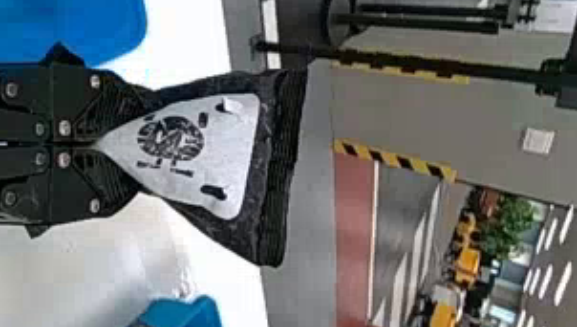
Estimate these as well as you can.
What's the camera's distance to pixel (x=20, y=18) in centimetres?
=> 31 cm.
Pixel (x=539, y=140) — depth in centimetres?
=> 214 cm.
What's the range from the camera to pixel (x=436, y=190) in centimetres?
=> 644 cm.
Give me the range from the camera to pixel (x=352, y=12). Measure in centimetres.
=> 264 cm.
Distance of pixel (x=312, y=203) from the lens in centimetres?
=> 283 cm.
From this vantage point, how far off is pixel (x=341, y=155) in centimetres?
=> 309 cm.
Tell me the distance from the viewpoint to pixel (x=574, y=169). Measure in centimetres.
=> 212 cm.
